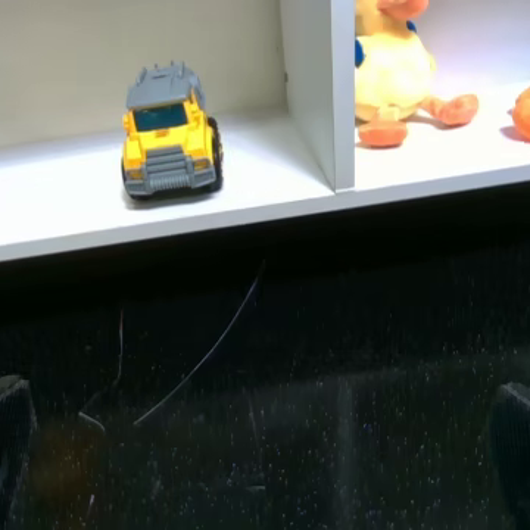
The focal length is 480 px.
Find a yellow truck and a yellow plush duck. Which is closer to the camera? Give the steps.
Yellow truck: at (171, 161), depth ≈ 29.0 cm
Yellow plush duck: at (393, 58), depth ≈ 34.0 cm
Depths: 29.0 < 34.0
Closer to the camera: yellow truck
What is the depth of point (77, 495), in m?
0.25
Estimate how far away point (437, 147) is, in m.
0.33
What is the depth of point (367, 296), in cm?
36.0
